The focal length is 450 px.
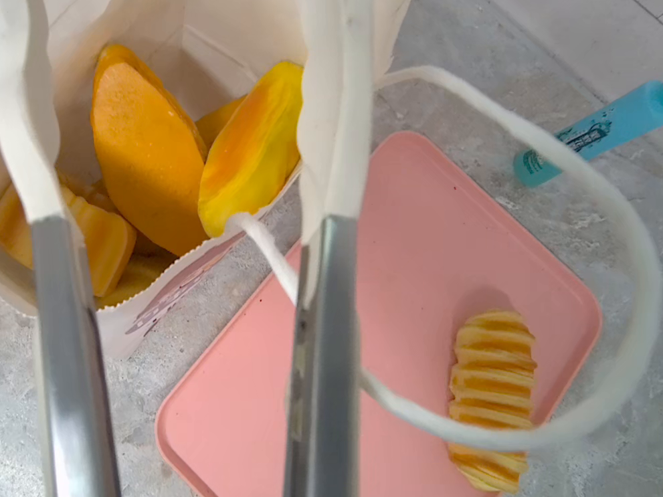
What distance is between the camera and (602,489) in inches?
19.68

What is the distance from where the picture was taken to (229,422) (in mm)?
382

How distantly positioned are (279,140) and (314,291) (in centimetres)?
19.5

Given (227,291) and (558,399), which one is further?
(558,399)

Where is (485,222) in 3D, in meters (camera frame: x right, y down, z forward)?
(0.143, -0.023, 0.513)

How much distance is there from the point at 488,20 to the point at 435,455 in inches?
17.34

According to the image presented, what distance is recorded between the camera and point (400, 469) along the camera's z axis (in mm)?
429

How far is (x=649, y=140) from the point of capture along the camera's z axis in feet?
2.059

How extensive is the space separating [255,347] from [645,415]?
387mm

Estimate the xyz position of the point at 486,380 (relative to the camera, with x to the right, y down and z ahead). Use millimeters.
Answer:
(123, 106, 434)

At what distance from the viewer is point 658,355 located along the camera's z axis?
0.554m

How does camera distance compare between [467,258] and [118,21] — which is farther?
[467,258]

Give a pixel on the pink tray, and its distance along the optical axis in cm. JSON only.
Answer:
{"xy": [422, 237], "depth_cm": 48.5}

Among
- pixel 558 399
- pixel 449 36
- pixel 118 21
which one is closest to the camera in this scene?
pixel 118 21

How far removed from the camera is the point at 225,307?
1.325 feet

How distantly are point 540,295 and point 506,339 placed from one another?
94mm

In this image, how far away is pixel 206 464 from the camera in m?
0.369

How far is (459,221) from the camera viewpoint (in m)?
0.503
